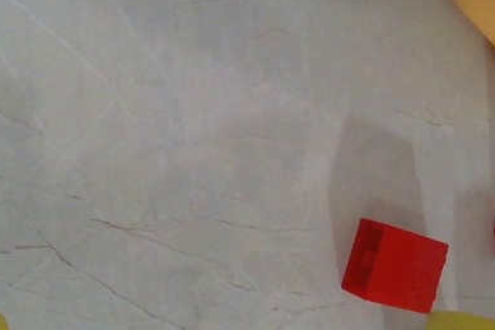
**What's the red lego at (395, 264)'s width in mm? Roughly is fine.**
40 mm

